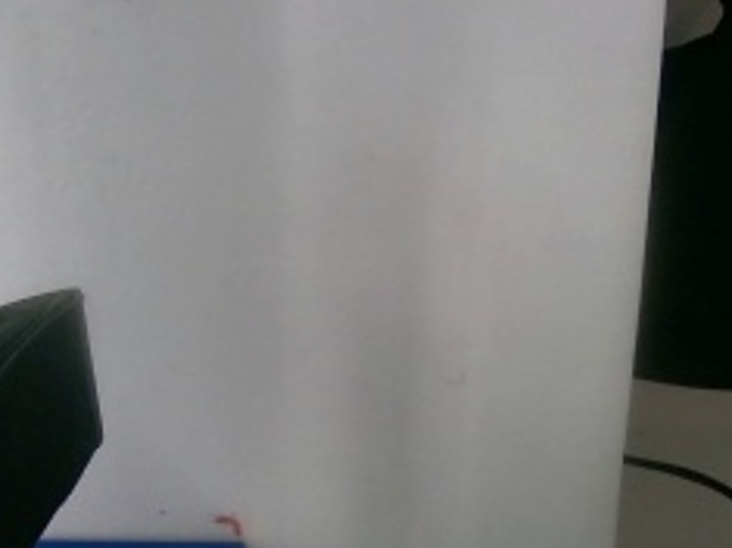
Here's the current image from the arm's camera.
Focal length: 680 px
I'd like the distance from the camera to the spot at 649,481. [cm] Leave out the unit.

100.1

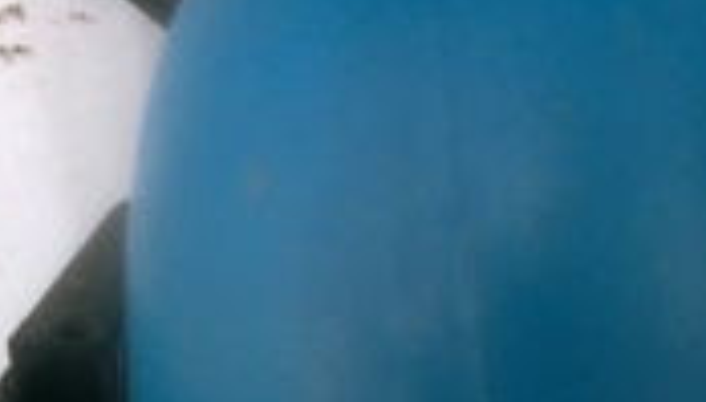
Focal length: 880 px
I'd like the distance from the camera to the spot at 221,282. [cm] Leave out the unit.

7.0

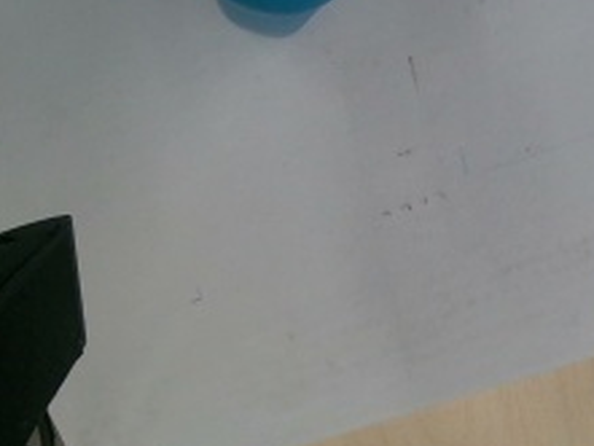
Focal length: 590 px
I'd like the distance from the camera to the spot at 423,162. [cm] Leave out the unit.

29.0

